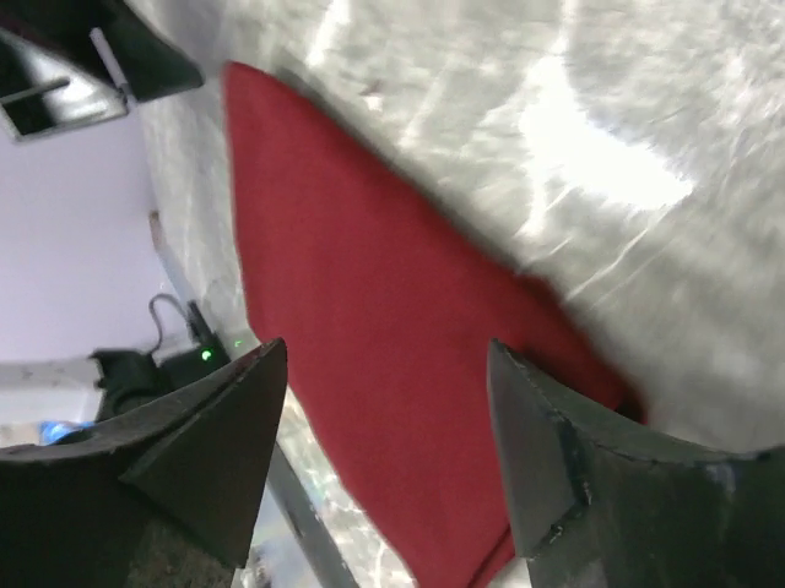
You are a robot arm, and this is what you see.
jaw tips to the maroon cloth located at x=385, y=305 forward along the approach axis: 5 centimetres
